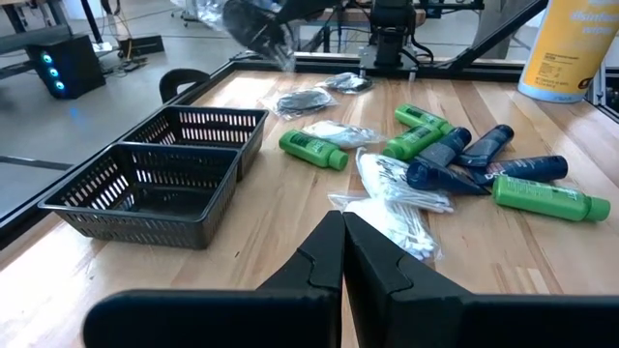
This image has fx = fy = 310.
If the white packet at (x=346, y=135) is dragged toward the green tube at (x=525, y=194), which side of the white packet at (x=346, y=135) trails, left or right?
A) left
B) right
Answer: A)
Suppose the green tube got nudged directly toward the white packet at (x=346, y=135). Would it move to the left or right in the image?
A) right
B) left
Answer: B)
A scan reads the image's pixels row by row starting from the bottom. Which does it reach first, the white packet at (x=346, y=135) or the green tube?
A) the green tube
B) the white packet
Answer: A)
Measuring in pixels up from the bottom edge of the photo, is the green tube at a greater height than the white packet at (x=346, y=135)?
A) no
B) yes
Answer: A)
